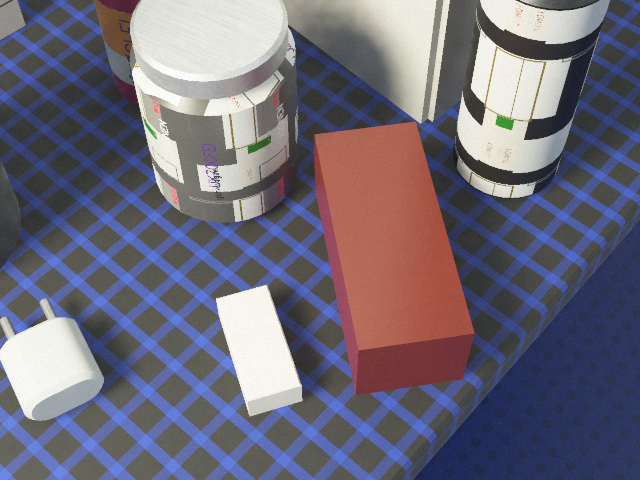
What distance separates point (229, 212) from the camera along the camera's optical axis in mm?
486

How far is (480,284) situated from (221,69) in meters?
0.161

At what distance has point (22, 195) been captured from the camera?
0.509 m

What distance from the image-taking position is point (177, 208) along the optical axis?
496mm

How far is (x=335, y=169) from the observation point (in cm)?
46.4

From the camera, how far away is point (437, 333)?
1.368 ft

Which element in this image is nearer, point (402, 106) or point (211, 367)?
point (211, 367)

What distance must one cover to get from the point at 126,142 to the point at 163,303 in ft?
0.328

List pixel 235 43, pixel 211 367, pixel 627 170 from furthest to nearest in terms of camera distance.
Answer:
1. pixel 627 170
2. pixel 211 367
3. pixel 235 43

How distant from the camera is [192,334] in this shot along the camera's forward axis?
46.5 centimetres

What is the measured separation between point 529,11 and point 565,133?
90 mm

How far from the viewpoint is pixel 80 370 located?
1.409ft

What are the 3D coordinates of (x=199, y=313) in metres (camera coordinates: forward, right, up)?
(0.471, -0.056, -0.034)

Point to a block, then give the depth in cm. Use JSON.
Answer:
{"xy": [259, 350], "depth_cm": 44.2}

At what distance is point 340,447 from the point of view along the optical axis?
0.435 meters

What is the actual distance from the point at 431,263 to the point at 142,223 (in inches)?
5.91

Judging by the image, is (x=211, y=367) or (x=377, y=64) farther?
(x=377, y=64)

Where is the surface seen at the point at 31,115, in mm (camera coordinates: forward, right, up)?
(538, -152, 66)
